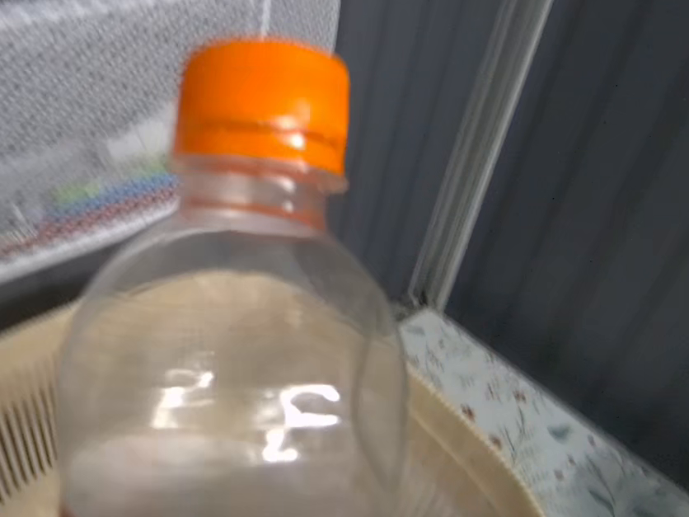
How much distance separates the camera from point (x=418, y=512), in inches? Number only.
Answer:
12.2
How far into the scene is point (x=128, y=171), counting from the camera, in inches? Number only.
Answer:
11.2
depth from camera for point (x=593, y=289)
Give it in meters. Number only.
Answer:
0.721
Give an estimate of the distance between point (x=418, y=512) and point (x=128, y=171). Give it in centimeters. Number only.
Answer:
23.0
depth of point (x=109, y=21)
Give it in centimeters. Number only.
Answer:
20.8
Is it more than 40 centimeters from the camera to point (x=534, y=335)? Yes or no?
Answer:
Yes
